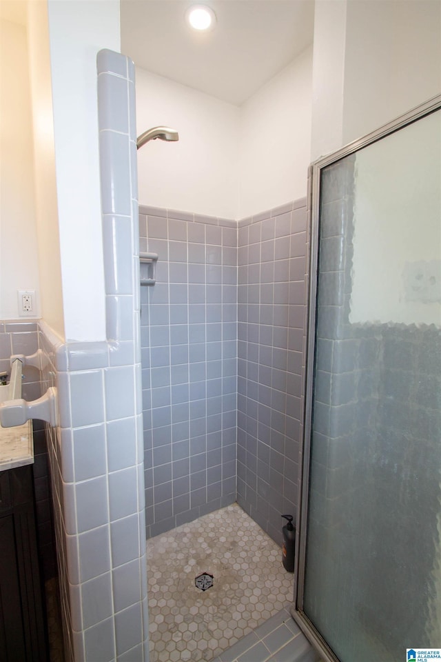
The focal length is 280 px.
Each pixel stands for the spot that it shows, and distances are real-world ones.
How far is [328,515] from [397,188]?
1.16 meters

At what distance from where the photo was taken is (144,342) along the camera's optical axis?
1.54 metres

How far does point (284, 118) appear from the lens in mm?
1442

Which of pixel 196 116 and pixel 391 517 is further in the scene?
pixel 196 116

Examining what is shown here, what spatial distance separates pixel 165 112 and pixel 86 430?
1668 mm

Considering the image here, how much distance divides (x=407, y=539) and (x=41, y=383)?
139 centimetres

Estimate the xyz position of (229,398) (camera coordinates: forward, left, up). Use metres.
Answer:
(1.85, -0.06, -0.44)

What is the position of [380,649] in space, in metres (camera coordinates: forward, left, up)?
(0.91, -0.51, -1.03)

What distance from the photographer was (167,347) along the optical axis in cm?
160

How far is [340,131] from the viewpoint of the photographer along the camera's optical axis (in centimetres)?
102

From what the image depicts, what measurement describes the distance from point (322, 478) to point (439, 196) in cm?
101

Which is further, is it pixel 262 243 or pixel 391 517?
pixel 262 243

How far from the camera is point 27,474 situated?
81 cm

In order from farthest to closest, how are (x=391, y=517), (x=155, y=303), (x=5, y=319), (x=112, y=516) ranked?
(x=155, y=303), (x=5, y=319), (x=391, y=517), (x=112, y=516)

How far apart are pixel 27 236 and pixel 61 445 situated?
1.10 metres

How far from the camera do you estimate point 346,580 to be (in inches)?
39.7

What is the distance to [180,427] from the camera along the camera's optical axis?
66.2 inches

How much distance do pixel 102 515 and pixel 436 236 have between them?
1.06 meters

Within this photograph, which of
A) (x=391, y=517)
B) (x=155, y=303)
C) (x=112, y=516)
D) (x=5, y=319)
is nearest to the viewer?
(x=112, y=516)

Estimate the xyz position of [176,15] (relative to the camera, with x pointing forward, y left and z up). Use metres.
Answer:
(1.16, 0.18, 1.29)

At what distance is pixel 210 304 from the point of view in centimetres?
172

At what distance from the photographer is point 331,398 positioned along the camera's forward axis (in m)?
1.06

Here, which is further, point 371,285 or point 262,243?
point 262,243
